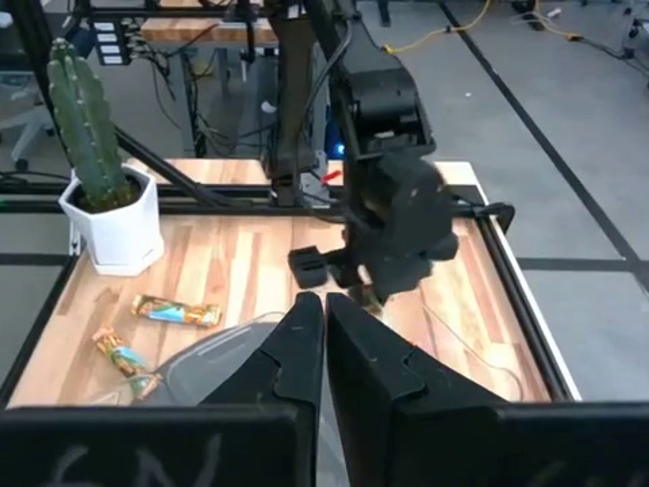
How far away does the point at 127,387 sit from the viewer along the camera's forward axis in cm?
57.8

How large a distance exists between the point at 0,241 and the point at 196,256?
170.4 centimetres

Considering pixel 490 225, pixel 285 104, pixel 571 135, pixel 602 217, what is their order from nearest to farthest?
pixel 285 104
pixel 490 225
pixel 602 217
pixel 571 135

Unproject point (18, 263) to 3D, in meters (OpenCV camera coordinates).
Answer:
(-1.340, 0.086, 1.820)

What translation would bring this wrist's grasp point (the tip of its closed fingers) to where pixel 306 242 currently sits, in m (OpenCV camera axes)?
(-0.037, -0.019, 0.691)

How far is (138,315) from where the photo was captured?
2.174 feet

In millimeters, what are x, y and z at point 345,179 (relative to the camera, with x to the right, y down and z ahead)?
(20, -64, 445)

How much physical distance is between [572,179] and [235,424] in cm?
285.5

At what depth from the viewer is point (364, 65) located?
1.347 feet

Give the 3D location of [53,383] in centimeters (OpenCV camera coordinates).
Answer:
(-37.1, 19.1, 57.3)

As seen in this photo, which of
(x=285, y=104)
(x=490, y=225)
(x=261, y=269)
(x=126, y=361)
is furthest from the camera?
(x=490, y=225)

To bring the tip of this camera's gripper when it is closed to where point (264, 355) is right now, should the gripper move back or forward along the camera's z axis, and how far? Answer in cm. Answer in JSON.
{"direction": "back", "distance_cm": 3.7}

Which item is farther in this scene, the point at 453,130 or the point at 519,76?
the point at 519,76

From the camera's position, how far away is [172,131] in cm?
247.2

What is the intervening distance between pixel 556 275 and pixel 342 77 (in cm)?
187.6

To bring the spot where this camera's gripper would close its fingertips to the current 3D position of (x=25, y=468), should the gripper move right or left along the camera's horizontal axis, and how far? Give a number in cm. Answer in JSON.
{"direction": "left", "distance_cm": 2.5}

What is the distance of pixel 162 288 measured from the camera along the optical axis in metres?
0.704

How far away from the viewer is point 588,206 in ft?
7.709

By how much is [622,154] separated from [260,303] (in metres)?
2.816

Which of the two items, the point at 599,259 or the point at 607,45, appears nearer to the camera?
the point at 599,259

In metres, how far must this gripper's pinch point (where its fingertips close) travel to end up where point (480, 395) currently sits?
0.051

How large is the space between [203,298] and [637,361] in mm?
1684

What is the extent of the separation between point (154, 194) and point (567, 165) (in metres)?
2.564

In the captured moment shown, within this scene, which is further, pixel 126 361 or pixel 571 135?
pixel 571 135

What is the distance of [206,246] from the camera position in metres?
0.780

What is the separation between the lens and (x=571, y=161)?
2.641 meters

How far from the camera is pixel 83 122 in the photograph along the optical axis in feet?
1.783
